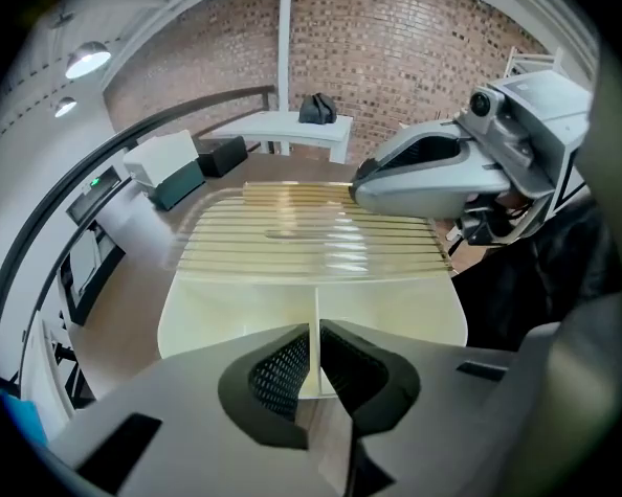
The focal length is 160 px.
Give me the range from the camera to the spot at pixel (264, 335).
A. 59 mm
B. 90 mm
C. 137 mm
B. 90 mm
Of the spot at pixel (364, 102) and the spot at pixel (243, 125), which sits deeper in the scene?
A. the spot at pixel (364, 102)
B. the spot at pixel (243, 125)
A. the spot at pixel (364, 102)
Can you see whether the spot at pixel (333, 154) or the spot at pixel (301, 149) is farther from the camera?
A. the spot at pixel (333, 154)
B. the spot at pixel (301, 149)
B. the spot at pixel (301, 149)
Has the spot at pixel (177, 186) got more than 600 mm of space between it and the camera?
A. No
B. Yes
A. No
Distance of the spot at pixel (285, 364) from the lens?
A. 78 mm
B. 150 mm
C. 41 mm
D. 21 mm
A. 78 mm
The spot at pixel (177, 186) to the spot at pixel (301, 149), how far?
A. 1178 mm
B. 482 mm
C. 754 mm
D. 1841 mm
D. 1841 mm
